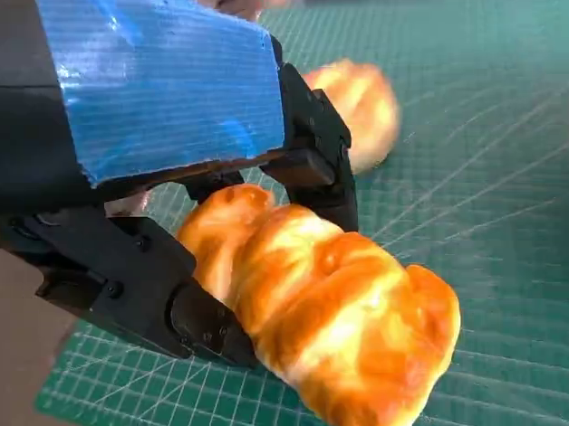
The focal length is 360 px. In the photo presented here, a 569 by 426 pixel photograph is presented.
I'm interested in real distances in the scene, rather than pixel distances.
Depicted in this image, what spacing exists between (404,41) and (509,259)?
9.03 inches

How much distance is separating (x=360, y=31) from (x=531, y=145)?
20.1 centimetres

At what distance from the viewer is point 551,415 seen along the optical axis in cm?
13.7

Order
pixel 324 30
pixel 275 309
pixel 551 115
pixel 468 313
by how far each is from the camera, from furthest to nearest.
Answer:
pixel 324 30, pixel 551 115, pixel 468 313, pixel 275 309

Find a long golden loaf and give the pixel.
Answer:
[331, 320]

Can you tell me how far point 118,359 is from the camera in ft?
0.60

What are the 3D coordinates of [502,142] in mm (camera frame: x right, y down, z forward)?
(140, -45, 227)

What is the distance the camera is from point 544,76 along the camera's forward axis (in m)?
0.26

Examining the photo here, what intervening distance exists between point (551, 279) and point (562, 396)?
53mm

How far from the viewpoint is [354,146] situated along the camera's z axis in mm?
207

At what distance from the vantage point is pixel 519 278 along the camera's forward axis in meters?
0.17

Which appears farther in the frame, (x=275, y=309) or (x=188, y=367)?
(x=188, y=367)

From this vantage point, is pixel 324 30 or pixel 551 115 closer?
pixel 551 115

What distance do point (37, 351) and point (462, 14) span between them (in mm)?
427

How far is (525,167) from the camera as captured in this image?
0.21 meters

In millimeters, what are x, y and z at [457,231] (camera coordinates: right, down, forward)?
(95, 10, 194)

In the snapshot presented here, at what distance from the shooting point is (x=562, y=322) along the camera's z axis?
15.7cm

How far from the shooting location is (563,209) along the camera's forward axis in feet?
0.62
